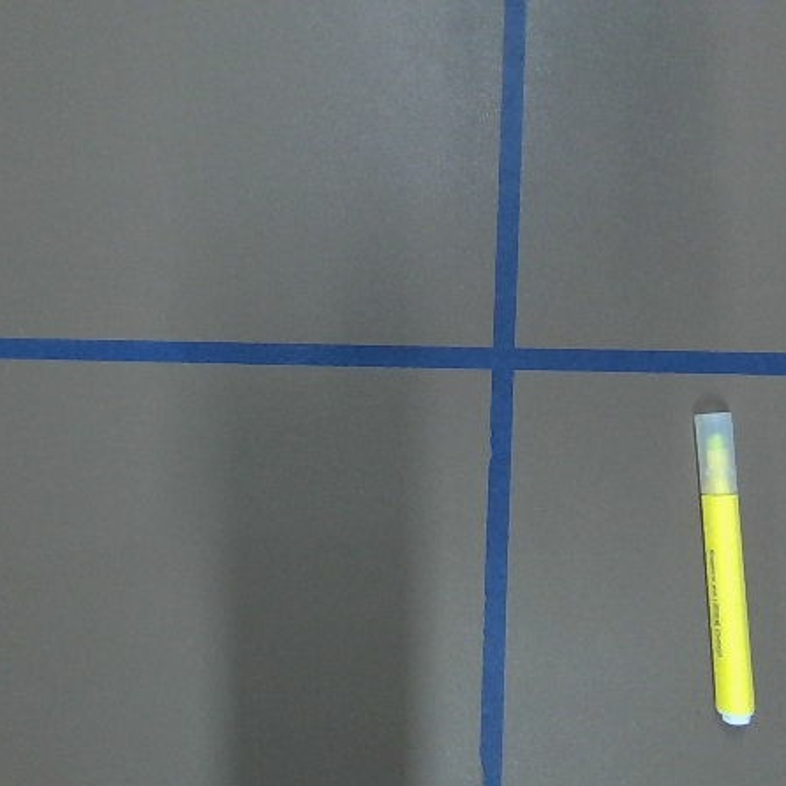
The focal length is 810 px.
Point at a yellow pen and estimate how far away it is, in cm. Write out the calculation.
Pixel: (735, 697)
Edge pixels: (712, 412), (736, 725)
Apparent size = sqrt((736 - 712)^2 + (725 - 412)^2) = 314 px
True size: about 13.4 cm
Depth = focal length * true size / apparent size = 810 * 13.4 / 314 = 34.6 cm
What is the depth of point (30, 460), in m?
0.388
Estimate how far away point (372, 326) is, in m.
0.377
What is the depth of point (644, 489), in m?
0.365
